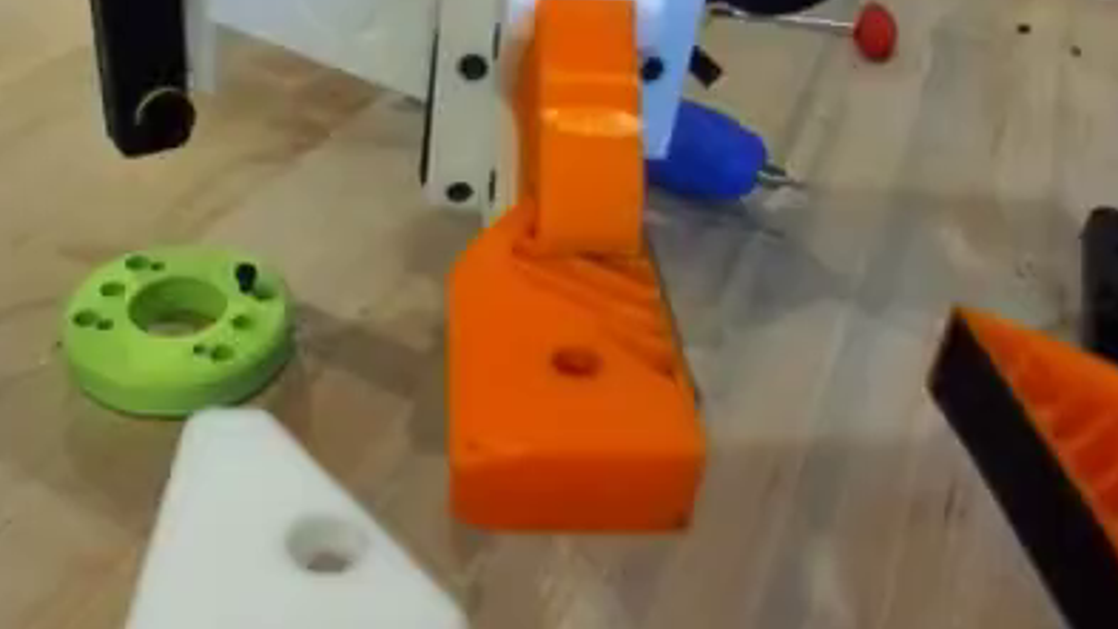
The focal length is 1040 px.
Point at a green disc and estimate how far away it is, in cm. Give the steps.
Position in the image: (177, 323)
Opposite edges: (64, 333), (291, 333)
Span in the image = 291 − 64 = 227 px
Physical span ≈ 8.6 cm
Depth = focal length × physical span ÷ span in the image = 1040 × 8.6 ÷ 227 = 39.4 cm
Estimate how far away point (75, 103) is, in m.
0.574
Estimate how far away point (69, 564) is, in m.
0.335
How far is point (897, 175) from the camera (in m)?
0.577
